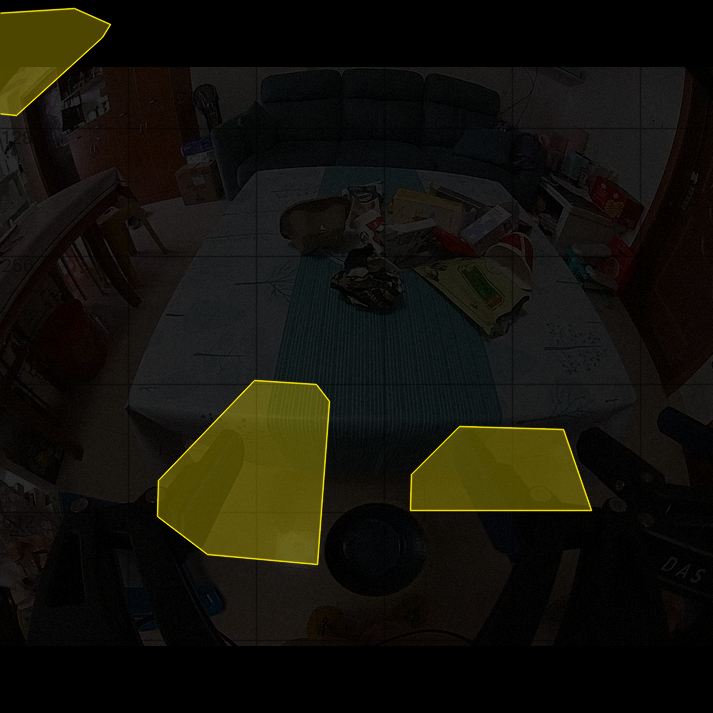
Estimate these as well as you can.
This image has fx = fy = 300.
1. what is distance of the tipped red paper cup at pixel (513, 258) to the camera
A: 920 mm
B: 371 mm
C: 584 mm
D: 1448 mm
B
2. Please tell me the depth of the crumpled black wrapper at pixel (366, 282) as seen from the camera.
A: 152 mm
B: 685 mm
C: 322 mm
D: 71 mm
C
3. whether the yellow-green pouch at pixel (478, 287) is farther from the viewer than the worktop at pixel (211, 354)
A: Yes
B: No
A
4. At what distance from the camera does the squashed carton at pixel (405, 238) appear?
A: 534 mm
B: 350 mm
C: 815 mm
B
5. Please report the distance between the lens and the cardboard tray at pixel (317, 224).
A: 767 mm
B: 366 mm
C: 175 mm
B
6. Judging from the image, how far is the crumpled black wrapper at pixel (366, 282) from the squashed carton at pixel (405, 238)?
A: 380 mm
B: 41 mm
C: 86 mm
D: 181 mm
C
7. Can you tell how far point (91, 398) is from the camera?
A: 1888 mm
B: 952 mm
B
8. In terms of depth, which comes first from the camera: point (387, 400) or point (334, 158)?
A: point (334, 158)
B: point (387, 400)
B
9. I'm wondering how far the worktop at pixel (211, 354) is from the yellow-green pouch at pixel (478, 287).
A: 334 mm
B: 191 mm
A
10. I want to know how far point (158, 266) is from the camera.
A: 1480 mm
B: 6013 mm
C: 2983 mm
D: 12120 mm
A
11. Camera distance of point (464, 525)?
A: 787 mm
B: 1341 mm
A
